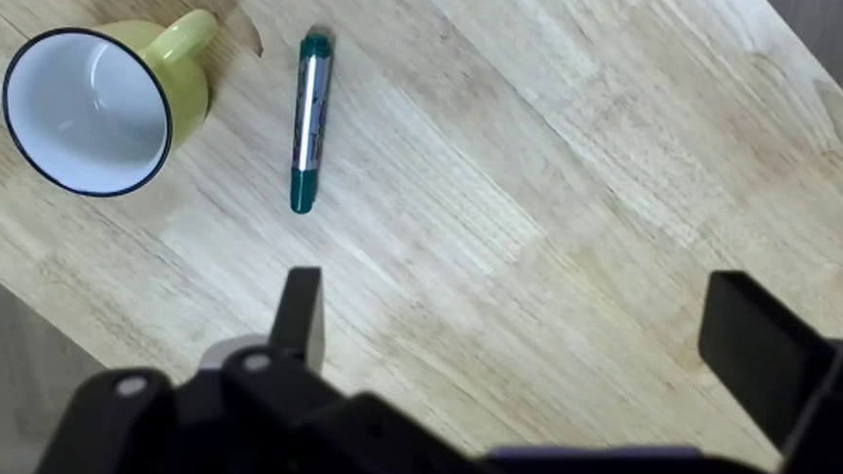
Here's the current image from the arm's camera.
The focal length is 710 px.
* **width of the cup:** 0.114 m
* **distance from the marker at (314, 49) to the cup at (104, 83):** 0.144 m
